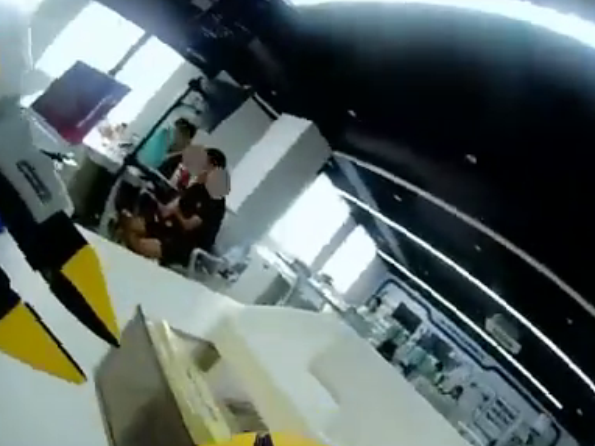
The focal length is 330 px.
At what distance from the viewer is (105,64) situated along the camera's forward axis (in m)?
3.221

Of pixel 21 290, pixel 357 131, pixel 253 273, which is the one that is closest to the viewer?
pixel 21 290

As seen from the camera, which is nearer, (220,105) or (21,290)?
(21,290)

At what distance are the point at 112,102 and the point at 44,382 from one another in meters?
0.743

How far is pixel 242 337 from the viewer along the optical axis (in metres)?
0.182

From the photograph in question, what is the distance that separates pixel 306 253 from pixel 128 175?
3.602m

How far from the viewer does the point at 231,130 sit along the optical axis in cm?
454.2

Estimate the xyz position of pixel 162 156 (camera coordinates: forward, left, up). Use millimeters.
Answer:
(1783, 766, 409)

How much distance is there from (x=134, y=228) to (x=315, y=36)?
2370mm

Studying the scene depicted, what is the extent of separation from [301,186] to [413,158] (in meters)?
1.828

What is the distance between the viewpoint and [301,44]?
3063mm

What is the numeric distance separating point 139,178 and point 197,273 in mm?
810

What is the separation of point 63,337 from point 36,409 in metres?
0.138

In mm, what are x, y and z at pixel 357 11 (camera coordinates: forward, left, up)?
(2179, -505, 1683)

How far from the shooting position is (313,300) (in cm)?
301.8

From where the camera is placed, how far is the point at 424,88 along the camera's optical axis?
2.433 metres

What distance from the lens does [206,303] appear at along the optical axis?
88.5cm

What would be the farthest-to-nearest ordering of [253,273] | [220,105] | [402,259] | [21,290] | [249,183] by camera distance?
[402,259]
[249,183]
[253,273]
[220,105]
[21,290]

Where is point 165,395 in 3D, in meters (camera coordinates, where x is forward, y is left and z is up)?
(0.125, 0.059, -0.077)

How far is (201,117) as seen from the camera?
1772 mm

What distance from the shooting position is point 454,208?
346.1 cm

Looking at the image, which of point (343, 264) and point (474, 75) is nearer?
point (474, 75)

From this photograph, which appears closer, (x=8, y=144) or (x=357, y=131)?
(x=8, y=144)
